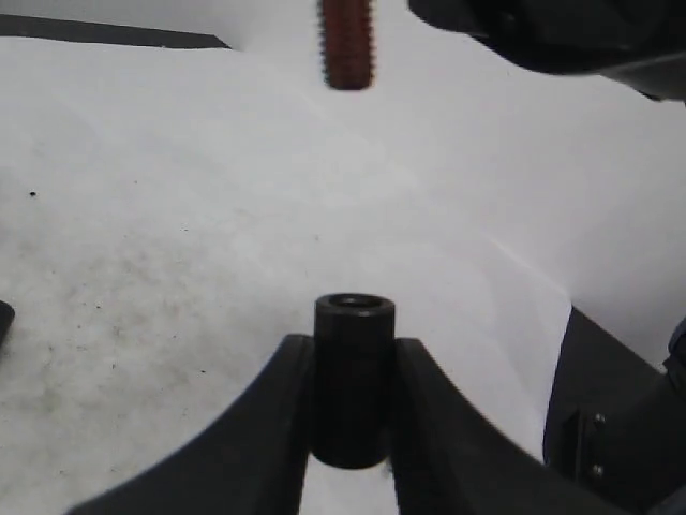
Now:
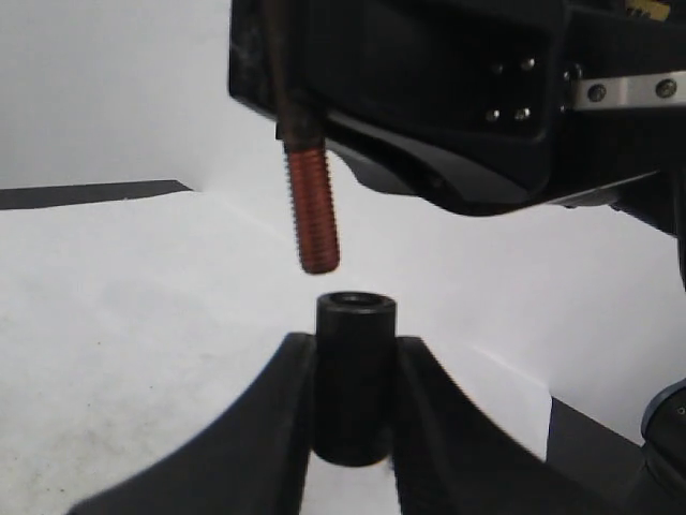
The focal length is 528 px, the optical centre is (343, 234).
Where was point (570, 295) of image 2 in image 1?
[615, 210]
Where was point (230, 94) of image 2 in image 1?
moved
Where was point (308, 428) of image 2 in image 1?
on the gripper
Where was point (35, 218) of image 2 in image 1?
[71, 47]
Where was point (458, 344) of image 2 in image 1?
[486, 245]
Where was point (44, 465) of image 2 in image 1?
[79, 282]
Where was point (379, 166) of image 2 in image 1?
out of view
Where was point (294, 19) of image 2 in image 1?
out of view
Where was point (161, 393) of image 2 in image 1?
[195, 237]
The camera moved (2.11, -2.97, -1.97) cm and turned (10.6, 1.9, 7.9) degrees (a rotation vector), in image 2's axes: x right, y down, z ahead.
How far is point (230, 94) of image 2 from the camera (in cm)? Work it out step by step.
Same point in image 1: it moved, so can't triangulate
Depth by eye ≈ 10.8 cm
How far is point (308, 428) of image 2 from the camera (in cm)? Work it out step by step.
Same point in image 1: it moves with the camera, so can't triangulate
Depth by eye ≈ 10.6 cm
